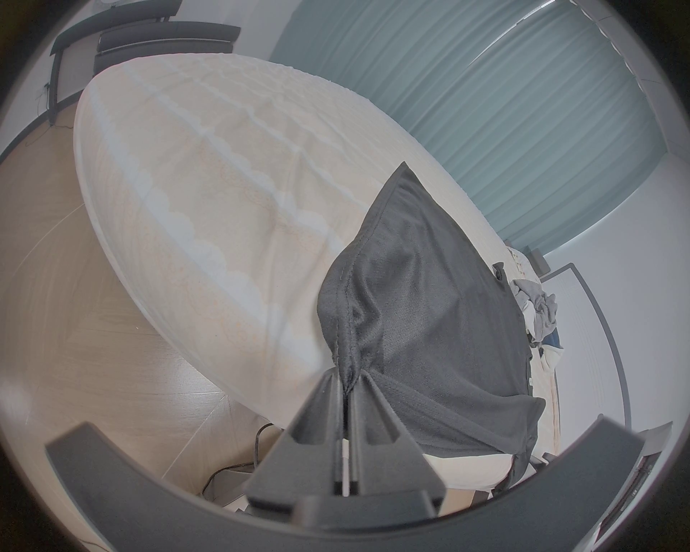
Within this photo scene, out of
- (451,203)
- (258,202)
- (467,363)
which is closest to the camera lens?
(258,202)

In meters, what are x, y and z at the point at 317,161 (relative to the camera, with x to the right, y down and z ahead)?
(-0.030, -0.130, 0.191)

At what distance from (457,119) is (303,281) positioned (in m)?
1.704

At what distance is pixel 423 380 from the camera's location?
13.6cm

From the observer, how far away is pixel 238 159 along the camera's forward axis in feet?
0.434

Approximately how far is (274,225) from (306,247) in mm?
28

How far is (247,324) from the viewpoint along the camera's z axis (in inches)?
3.71

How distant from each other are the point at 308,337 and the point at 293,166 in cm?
15.9

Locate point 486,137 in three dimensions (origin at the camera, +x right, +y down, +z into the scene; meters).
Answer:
(1.071, -1.045, 0.980)

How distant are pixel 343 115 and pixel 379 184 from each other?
28.9 cm

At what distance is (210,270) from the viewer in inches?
3.63

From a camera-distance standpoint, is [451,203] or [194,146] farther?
[451,203]

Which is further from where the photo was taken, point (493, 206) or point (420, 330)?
point (493, 206)

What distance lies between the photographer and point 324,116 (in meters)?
0.287

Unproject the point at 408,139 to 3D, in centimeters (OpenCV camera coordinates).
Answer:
(31.7, -66.5, 75.8)

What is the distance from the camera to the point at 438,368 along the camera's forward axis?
0.151 m

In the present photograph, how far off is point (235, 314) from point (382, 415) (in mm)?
87

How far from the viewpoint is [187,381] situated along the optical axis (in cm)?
31.1

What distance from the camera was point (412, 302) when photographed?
0.167 metres

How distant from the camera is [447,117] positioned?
101.6cm

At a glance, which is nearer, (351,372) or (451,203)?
(351,372)

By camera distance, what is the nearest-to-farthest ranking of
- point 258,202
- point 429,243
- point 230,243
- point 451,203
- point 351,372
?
1. point 351,372
2. point 230,243
3. point 258,202
4. point 429,243
5. point 451,203

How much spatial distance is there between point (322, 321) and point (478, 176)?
1.741 metres
